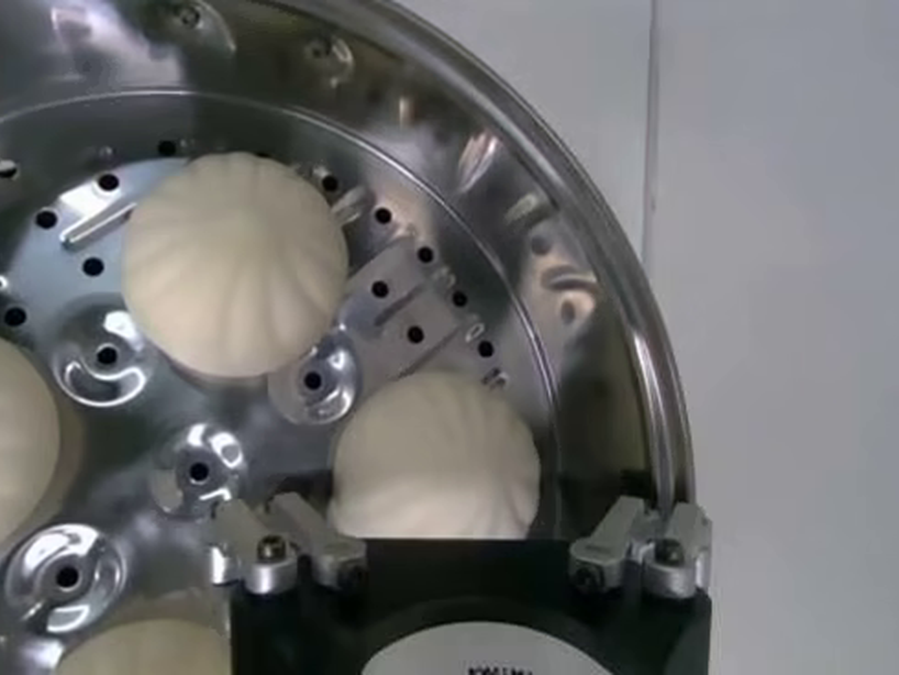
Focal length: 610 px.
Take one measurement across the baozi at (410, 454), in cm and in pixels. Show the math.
Actual span ≈ 7.2 cm
Opposite edges: (334, 454), (538, 454)
Span in pixels = 538 - 334 = 204 px
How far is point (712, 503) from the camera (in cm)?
43.6
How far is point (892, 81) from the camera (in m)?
0.56
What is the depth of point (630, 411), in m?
0.20
